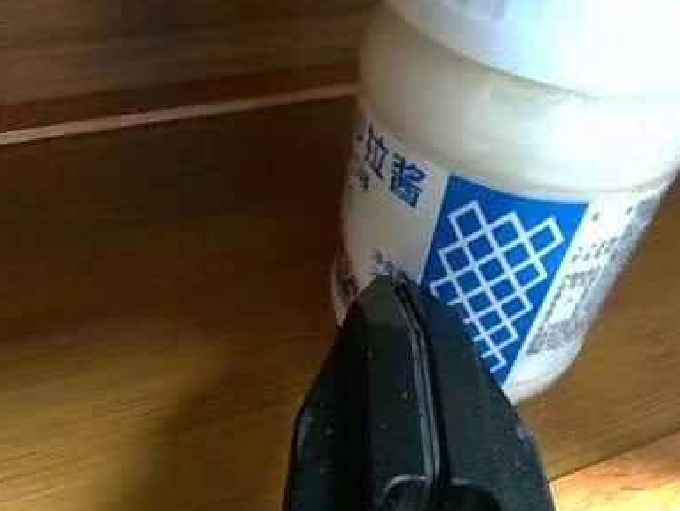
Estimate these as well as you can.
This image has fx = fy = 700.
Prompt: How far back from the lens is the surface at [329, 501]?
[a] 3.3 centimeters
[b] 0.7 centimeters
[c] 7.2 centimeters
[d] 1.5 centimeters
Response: c

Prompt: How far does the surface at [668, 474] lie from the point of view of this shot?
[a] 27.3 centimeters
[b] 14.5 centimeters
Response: b

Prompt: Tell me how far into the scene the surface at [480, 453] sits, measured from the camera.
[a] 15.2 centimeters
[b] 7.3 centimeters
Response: b

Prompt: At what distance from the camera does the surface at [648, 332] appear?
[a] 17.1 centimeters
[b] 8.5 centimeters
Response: a

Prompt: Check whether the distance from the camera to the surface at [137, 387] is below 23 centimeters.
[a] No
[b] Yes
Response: b

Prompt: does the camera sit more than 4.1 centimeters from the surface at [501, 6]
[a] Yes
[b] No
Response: a

